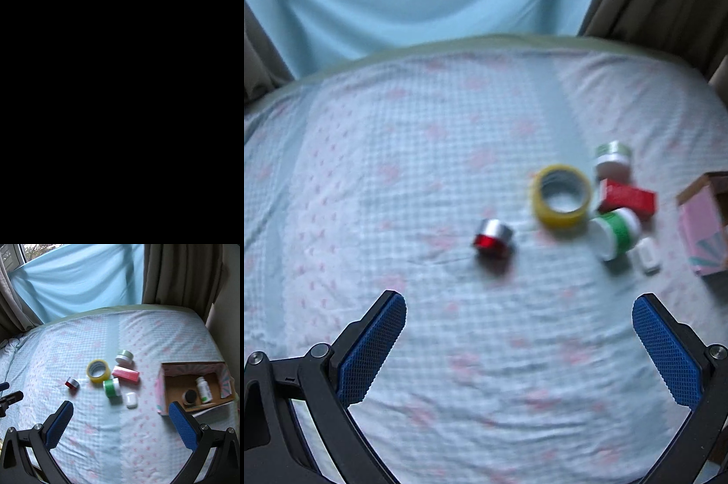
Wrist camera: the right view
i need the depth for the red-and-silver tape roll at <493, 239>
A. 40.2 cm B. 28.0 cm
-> A.
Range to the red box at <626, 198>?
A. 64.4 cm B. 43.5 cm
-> B.
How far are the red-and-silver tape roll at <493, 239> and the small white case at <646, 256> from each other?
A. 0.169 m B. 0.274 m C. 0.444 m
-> B.
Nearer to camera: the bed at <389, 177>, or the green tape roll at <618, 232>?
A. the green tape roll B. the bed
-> A.
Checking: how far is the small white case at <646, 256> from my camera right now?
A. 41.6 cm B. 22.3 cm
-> A.
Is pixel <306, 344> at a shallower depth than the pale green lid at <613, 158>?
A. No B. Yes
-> B.
